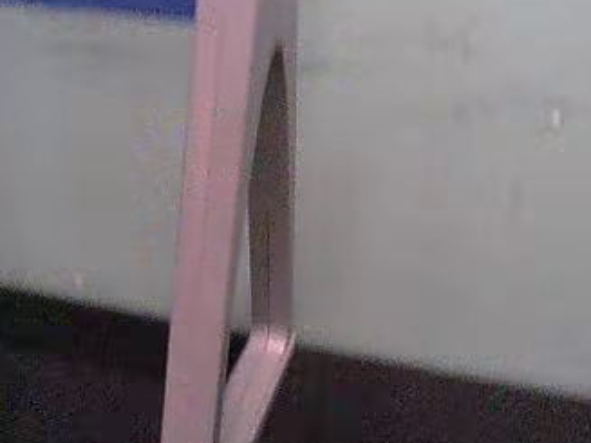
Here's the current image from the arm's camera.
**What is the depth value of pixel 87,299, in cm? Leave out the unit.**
46.2

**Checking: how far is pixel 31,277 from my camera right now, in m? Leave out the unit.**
0.466

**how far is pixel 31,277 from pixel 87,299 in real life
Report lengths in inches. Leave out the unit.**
1.7

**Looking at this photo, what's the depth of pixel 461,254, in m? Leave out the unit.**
0.392

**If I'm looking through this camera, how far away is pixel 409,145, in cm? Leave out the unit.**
37.6

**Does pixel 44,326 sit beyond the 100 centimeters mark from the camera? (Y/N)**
N

